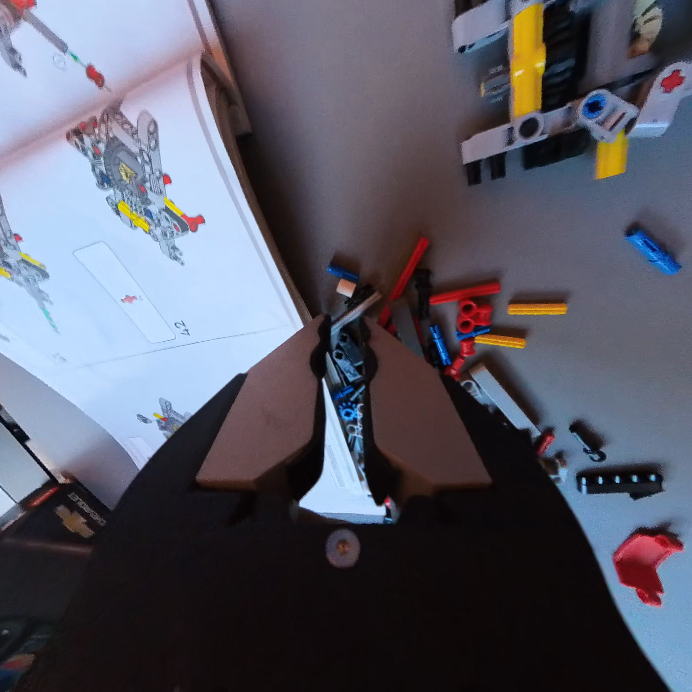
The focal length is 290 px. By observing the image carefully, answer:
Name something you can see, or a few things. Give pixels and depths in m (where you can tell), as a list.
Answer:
- open booklet [131,224]: 0.126 m
- counter [355,150]: 0.120 m
- grey rod [359,309]
- grey-and-yellow assembly [554,93]: 0.090 m

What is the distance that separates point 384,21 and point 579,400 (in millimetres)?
185

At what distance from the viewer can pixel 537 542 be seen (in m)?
0.05

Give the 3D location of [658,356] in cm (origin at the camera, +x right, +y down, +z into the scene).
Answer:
(14.4, 0.5, 13.4)

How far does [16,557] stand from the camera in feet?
0.79

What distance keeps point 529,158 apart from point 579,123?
1.8cm

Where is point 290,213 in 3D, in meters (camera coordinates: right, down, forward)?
(-0.026, -0.062, 0.136)

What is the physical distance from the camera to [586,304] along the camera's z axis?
13.0cm

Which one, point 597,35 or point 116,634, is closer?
point 116,634

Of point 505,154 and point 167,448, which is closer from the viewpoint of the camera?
point 167,448

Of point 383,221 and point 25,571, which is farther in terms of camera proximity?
point 25,571

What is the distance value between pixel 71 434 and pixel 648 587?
1.444 ft

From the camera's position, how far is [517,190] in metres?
0.12

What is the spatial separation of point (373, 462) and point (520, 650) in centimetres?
3.9

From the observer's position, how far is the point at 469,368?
0.15 m

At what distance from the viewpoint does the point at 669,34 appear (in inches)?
3.57

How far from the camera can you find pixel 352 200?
0.423 ft

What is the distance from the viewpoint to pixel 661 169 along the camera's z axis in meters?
0.10
